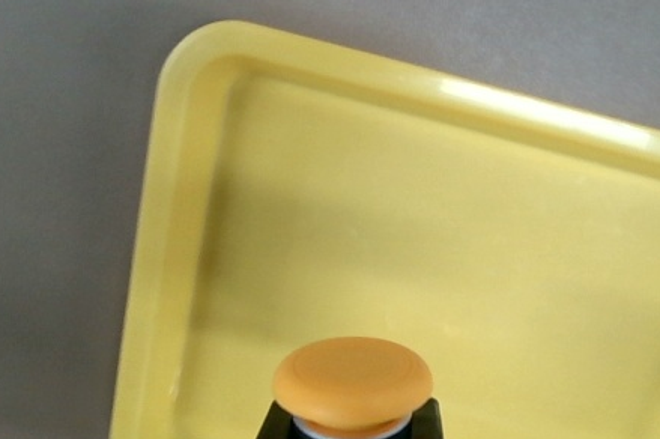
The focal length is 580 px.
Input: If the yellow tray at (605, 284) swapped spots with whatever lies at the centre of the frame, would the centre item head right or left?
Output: right
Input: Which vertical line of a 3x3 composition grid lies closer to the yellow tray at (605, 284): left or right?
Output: right
